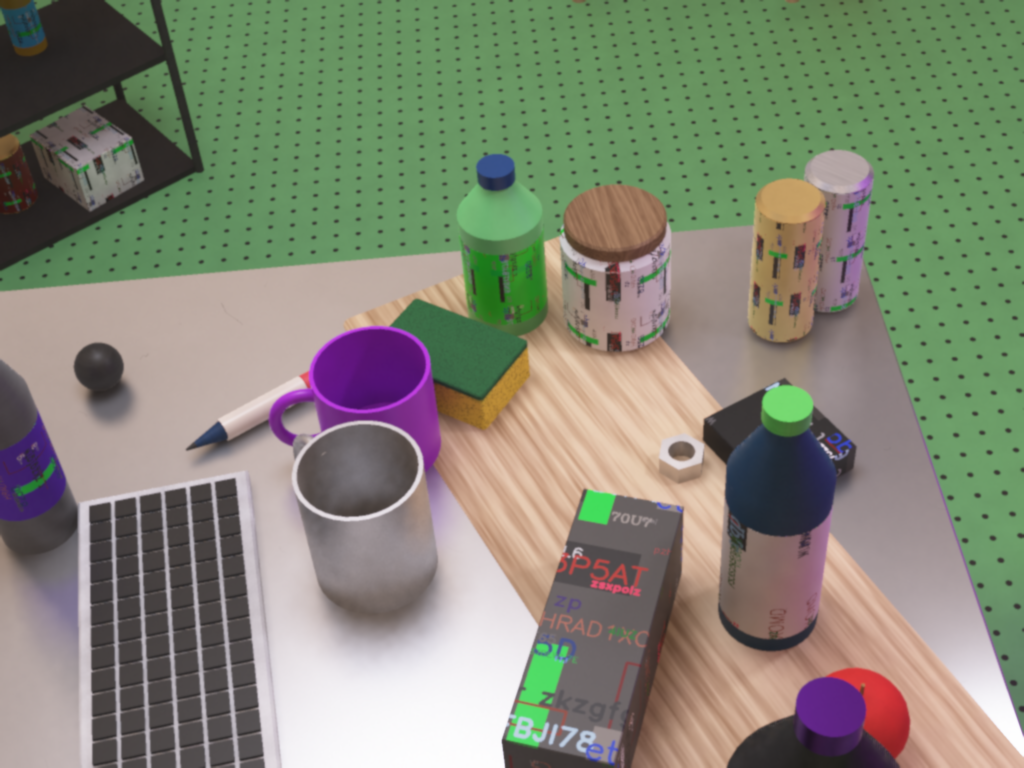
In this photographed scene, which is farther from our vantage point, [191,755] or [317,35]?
[317,35]

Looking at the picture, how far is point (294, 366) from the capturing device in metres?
1.27

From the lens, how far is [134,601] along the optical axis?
1.09m

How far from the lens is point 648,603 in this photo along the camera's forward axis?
99.2 centimetres

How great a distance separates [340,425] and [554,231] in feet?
4.25

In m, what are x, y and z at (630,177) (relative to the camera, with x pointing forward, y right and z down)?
(2.411, 0.186, -0.324)

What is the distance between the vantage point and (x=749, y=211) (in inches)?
91.96

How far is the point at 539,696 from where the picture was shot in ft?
3.11

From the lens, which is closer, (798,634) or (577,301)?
(798,634)

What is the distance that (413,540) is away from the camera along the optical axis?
1.06 meters

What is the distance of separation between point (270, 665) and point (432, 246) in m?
1.33

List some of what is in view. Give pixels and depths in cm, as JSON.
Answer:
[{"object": "box", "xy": [598, 637], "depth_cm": 97.6}]

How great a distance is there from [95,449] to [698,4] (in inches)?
71.28

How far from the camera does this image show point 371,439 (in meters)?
1.09

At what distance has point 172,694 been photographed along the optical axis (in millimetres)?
1039

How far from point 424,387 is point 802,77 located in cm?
162.2

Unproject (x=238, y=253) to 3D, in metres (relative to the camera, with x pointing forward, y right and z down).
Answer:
(2.342, -0.418, -0.199)

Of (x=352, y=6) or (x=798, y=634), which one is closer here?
(x=798, y=634)
